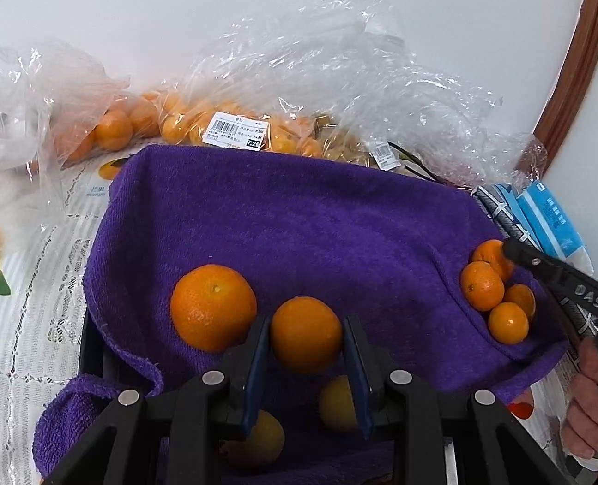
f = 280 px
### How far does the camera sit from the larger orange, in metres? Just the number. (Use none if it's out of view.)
0.112

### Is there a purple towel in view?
Yep

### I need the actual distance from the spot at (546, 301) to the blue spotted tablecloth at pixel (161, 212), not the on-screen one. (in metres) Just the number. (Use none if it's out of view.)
none

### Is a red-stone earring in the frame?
Nope

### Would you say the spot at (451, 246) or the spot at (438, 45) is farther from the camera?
spot at (438, 45)

